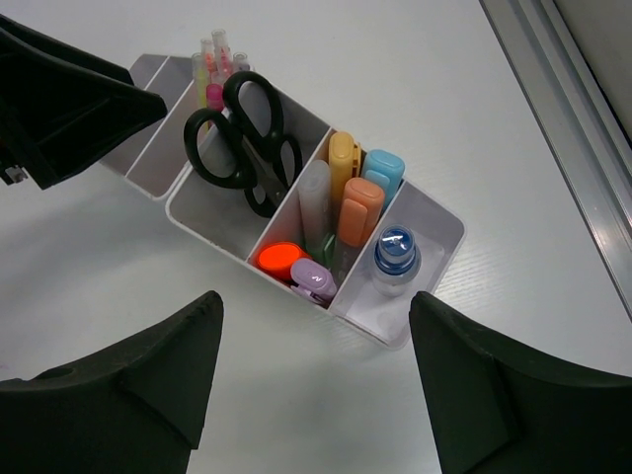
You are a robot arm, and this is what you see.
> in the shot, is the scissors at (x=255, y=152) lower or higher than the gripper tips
higher
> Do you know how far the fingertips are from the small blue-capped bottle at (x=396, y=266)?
roughly 6.6 centimetres
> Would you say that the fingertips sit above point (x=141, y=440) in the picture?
yes
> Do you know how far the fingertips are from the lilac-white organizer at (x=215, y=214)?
roughly 11.7 centimetres
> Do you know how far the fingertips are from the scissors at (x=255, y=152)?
roughly 11.5 centimetres
